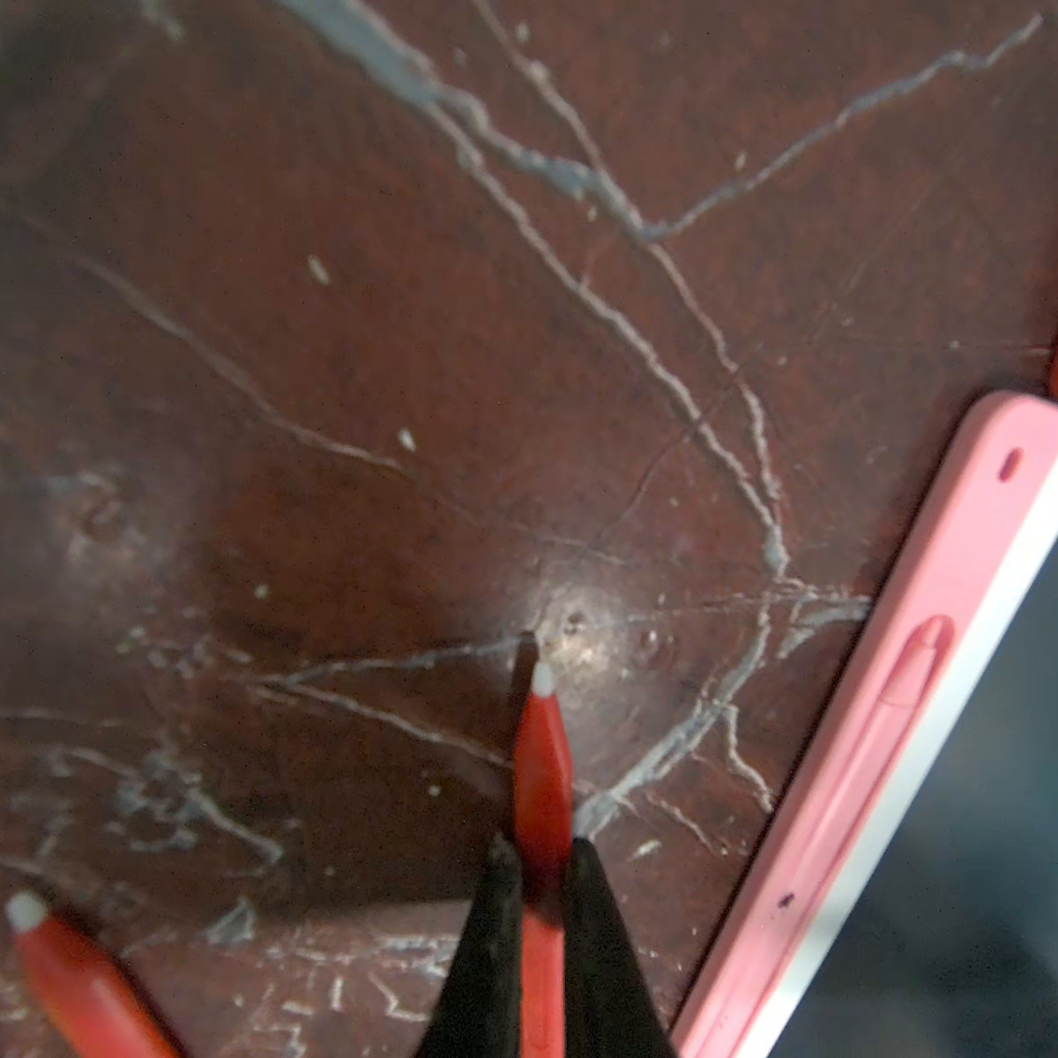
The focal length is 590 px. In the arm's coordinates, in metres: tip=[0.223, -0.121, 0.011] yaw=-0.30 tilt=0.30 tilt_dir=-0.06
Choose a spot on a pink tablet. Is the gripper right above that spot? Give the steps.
Pink tablet: pixel (958, 568)
Going straight down, the gripper lands at: (541, 861)
Gap right in the image ≈ 0.066 m
Gap up in the image ≈ 0.043 m
Image right, in the arm's axes = (cos(yaw), sin(yaw)) = (cos(-0.30), sin(-0.30)) = (0.955, -0.296)
Image up, in the arm's axes = (-sin(yaw), cos(yaw)) = (0.296, 0.955)
Move = gap right × image right + gap up × image up = 0.066 × (0.955, -0.296) + 0.043 × (0.296, 0.955) = (0.076, 0.022) m
New position = tip + move = (0.223, -0.121) + (0.076, 0.022) = (0.299, -0.099) m
Distance to move = √(0.076² + 0.022²) = 0.079 m
Lined up (within 0.02 m)? 0.079 ≥ 0.02, so no
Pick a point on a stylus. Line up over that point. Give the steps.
Stylus: pixel (541, 758)
Going straight down, the gripper lands at: (541, 861)
Gap right in the image ≈ -0.001 m
Gap up in the image ≈ 0.023 m
Image right, in the arm's axes = (cos(yaw), sin(yaw)) = (cos(-0.30), sin(-0.30)) = (0.955, -0.296)
Image up, in the arm's axes = (-sin(yaw), cos(yaw)) = (0.296, 0.955)
Move = gap right × image right + gap up × image up = -0.001 × (0.955, -0.296) + 0.023 × (0.296, 0.955) = (0.006, 0.022) m
New position = tip + move = (0.223, -0.121) + (0.006, 0.022) = (0.229, -0.099) m
Distance to move = √(0.006² + 0.022²) = 0.023 m
Lined up already (within 0.02 m)? 0.023 ≥ 0.02, so no
